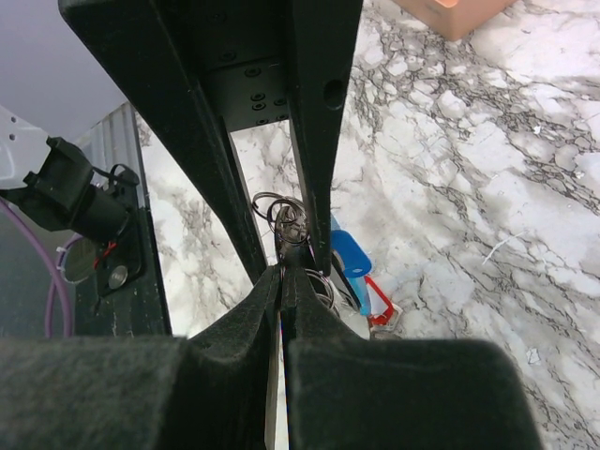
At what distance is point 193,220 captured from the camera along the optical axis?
45.0 centimetres

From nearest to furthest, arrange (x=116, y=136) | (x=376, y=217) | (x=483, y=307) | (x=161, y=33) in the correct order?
(x=161, y=33), (x=483, y=307), (x=376, y=217), (x=116, y=136)

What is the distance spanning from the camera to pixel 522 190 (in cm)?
29.8

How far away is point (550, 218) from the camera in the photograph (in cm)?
27.9

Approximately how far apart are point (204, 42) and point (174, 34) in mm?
18

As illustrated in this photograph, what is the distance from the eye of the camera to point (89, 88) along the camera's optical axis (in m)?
0.64

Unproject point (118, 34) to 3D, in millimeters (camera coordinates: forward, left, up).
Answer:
(89, 44, 47)

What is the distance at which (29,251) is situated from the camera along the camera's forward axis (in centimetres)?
57.3

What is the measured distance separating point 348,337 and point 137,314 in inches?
15.64

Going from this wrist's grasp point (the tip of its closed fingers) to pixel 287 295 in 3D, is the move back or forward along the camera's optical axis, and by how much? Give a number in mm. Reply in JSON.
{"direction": "back", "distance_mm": 42}

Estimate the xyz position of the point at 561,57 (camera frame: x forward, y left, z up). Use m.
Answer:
(0.340, -0.242, 0.158)

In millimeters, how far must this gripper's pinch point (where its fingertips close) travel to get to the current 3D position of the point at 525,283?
208

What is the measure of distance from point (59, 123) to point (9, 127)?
367mm

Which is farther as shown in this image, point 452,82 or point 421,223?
point 452,82

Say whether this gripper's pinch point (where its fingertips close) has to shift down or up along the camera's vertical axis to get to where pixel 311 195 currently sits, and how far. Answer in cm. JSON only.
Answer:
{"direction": "up", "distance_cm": 3.0}

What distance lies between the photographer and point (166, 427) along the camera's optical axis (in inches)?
1.17

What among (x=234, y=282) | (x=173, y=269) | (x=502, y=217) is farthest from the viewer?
(x=173, y=269)

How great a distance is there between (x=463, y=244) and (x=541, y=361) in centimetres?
9.8

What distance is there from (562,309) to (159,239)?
0.42m

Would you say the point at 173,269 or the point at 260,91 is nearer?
the point at 260,91

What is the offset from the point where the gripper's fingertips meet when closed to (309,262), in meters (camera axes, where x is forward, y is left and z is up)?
(0.011, -0.010, 0.003)

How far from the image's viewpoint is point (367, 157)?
0.38 metres

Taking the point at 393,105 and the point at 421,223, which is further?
the point at 393,105

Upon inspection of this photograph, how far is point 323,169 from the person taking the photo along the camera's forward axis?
0.13 m

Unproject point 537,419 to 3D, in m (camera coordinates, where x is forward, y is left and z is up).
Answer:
(0.229, -0.148, -0.121)

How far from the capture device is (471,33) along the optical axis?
0.40 metres

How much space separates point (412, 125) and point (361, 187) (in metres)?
0.08
